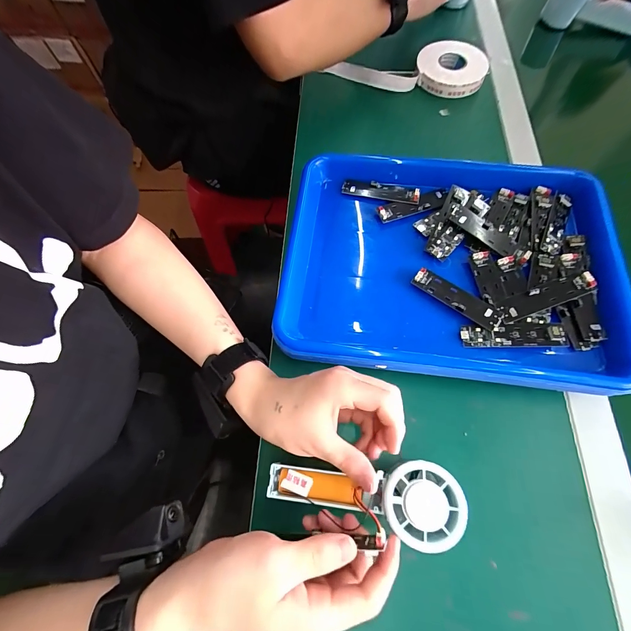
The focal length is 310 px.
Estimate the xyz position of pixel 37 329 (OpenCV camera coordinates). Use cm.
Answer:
(-20.5, 1.0, 22.9)

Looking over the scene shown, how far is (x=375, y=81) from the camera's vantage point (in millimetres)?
473

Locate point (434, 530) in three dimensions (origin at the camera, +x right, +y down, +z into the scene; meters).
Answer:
(0.085, 0.153, 0.220)

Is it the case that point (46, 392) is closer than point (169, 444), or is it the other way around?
point (46, 392)

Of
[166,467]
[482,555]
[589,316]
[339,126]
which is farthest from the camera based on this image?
[339,126]

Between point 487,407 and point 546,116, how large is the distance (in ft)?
3.735

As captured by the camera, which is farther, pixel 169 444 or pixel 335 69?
pixel 335 69

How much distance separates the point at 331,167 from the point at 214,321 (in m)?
0.234

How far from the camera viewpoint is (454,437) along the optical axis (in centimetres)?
29.9

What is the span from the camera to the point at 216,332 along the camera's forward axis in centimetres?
28.7

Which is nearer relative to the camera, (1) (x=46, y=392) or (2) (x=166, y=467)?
(1) (x=46, y=392)

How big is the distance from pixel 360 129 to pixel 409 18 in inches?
6.61

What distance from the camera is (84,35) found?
930 mm

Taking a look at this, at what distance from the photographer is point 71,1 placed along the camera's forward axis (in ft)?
2.837

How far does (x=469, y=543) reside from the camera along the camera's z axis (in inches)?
10.47

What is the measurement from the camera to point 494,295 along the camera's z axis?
31.6 cm

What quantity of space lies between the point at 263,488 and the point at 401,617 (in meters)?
0.147

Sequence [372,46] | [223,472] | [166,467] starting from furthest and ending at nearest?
[372,46] → [223,472] → [166,467]

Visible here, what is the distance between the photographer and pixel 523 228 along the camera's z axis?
1.136 feet

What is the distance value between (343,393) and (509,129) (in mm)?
1262

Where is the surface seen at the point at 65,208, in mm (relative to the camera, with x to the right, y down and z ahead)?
(-198, -85, 246)

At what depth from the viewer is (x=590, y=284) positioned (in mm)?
300

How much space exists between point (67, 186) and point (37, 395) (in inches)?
6.42
